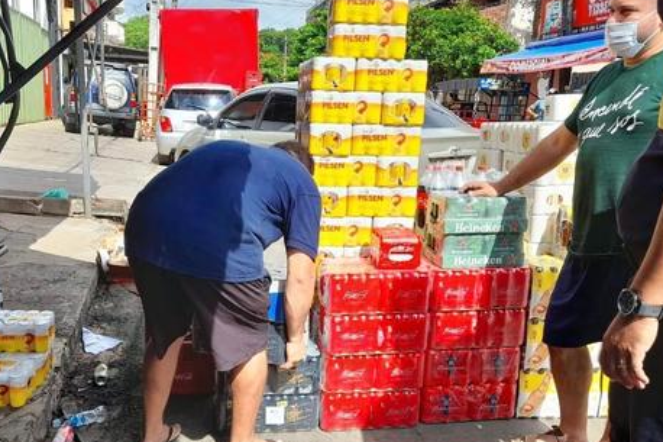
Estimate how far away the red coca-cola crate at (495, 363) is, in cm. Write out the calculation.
Edges: (471, 365), (520, 365)
Physical size: about 26.4 cm
Size in pixels = 520 - 471 = 49 px
Focal length: about 650 px
Depth = focal length * physical size / size in pixels = 650 * 26.4 / 49 = 350.2 cm
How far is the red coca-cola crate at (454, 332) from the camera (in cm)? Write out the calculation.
Edges: (429, 330), (479, 330)
Physical size: about 26.9 cm
Size in pixels = 479 - 429 = 50 px
Depth = focal length * physical size / size in pixels = 650 * 26.9 / 50 = 349.7 cm
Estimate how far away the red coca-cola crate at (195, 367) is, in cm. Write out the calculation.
Edges: (191, 339), (191, 395)
Physical size: about 32.0 cm
Size in pixels = 395 - 339 = 56 px
Depth = focal length * physical size / size in pixels = 650 * 32.0 / 56 = 371.4 cm
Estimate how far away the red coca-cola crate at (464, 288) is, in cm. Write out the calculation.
Edges: (431, 290), (490, 290)
Physical size: about 31.1 cm
Size in pixels = 490 - 431 = 59 px
Depth = focal length * physical size / size in pixels = 650 * 31.1 / 59 = 342.6 cm
